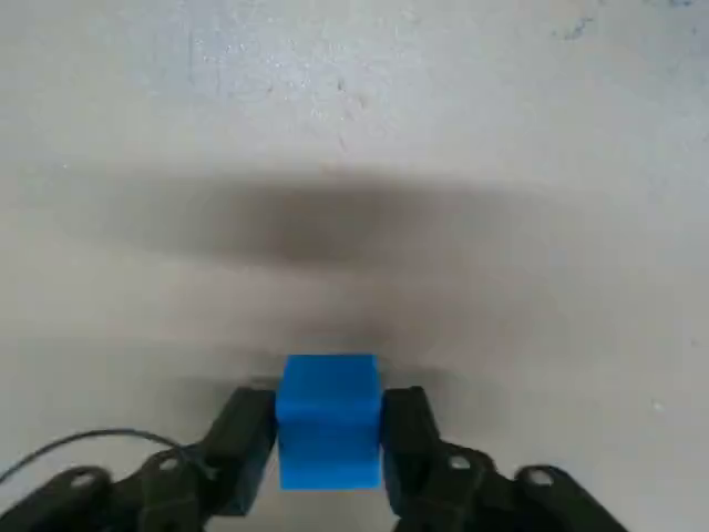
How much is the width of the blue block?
3.1 cm
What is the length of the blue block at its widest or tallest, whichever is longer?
4.5 cm
